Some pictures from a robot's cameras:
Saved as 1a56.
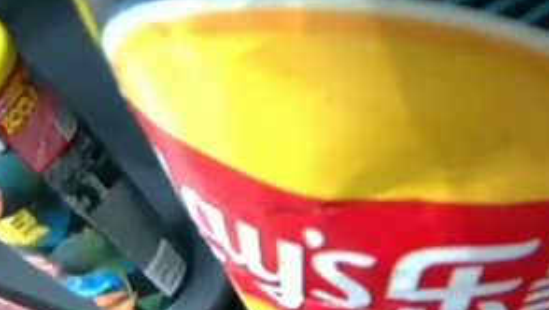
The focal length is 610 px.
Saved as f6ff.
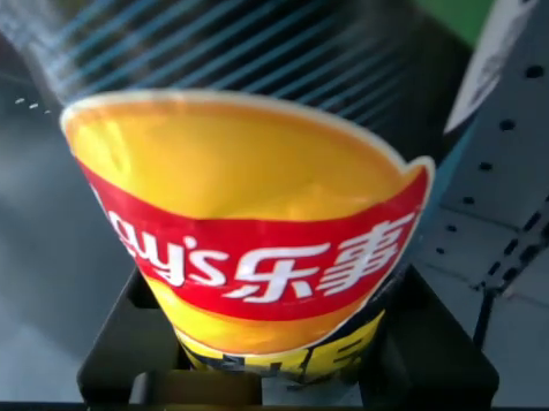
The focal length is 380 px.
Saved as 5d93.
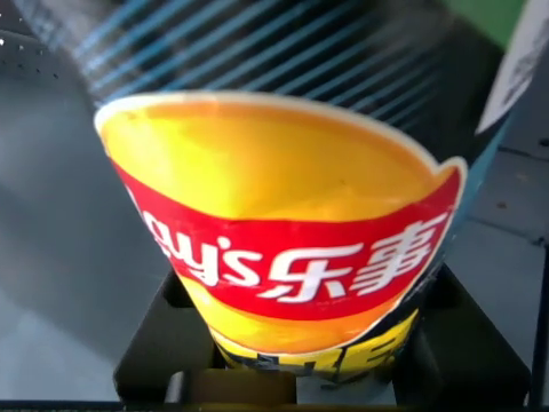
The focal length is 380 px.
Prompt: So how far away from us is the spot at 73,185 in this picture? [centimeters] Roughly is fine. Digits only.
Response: 31

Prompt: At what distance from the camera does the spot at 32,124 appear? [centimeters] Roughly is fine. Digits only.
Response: 36

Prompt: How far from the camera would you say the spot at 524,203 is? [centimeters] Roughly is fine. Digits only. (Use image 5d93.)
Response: 21

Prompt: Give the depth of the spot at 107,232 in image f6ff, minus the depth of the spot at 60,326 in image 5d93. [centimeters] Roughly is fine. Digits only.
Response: 9

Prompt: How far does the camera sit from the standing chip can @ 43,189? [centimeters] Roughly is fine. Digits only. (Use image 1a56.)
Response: 32

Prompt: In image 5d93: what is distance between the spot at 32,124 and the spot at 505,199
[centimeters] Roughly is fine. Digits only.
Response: 41

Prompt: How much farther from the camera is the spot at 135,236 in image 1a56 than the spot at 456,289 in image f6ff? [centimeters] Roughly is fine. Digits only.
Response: 12

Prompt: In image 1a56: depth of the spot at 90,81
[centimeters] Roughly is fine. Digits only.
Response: 63

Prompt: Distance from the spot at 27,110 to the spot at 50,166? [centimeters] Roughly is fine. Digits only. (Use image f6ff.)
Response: 10

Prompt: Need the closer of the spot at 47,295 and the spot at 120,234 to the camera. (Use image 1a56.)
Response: spot at 120,234

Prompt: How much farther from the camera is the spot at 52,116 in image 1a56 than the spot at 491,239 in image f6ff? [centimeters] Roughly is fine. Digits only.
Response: 9

